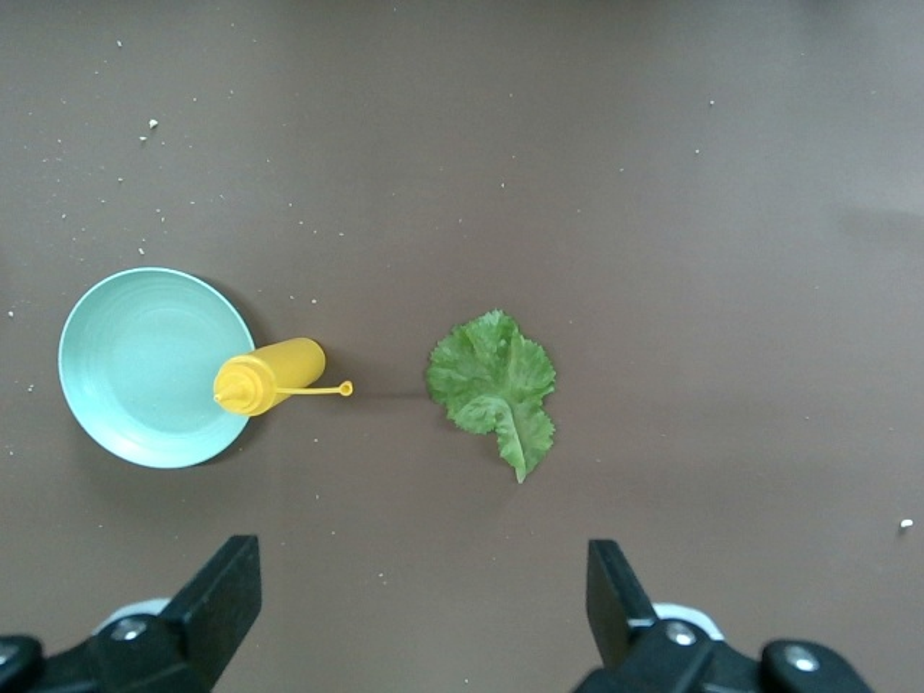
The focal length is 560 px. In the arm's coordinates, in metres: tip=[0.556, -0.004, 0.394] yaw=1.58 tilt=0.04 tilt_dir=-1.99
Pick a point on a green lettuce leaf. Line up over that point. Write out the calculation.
Green lettuce leaf: pixel (488, 374)
Spot straight below the gripper: (465, 370)
Gap right in the picture: about 0.023 m
Gap up in the picture: about -0.003 m
Picture right, in the arm's axes = (cos(yaw), sin(yaw)) = (cos(1.58), sin(1.58)) = (-0.009, 1.000)
Picture up, in the arm's axes = (-sin(yaw), cos(yaw)) = (-1.000, -0.009)
Move = gap right * picture right + gap up * picture up = 0.023 * (-0.009, 1.000) + (-0.003) * (-1.000, -0.009) = (0.003, 0.023) m
Goal = tip + move = (0.556, -0.004) + (0.003, 0.023) = (0.559, 0.019) m
Distance to move = sqrt(0.003^2 + 0.023^2) = 0.023 m
Lined up before the move (within 0.02 m)? 0.023 >= 0.02, so no
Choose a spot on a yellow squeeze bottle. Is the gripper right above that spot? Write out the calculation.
Yellow squeeze bottle: pixel (262, 378)
Spot straight below the gripper: (465, 370)
Gap right in the picture: about -0.147 m
Gap up in the picture: about 0.014 m
Picture right, in the arm's axes = (cos(yaw), sin(yaw)) = (cos(1.58), sin(1.58)) = (-0.009, 1.000)
Picture up, in the arm's axes = (-sin(yaw), cos(yaw)) = (-1.000, -0.009)
Move = gap right * picture right + gap up * picture up = -0.147 * (-0.009, 1.000) + 0.014 * (-1.000, -0.009) = (-0.013, -0.147) m
Goal = tip + move = (0.556, -0.004) + (-0.013, -0.147) = (0.543, -0.151) m
Distance to move = sqrt((-0.013)^2 + (-0.147)^2) = 0.148 m
Lined up (within 0.02 m)? 0.148 >= 0.02, so no
